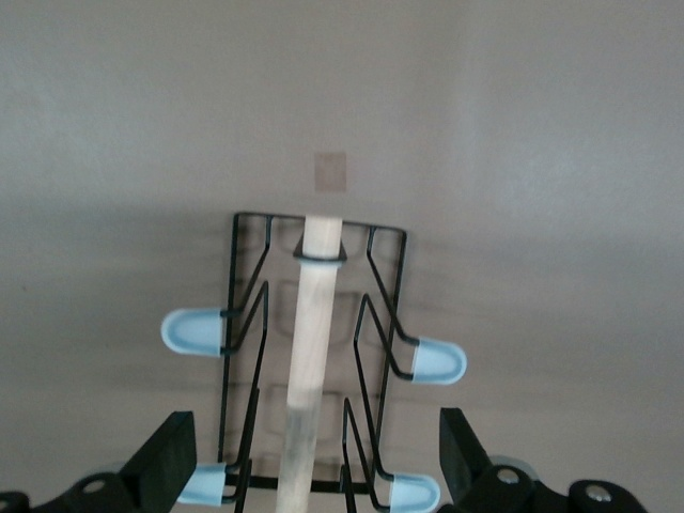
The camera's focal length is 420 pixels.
What side-to-side motion aligns the claw with the light wooden rod handle near 305,353, in inches? Count right as positive. -0.4
How far away along the pointing direction is the light wooden rod handle near 305,353 from the gripper fingertips, in inches? 1.5
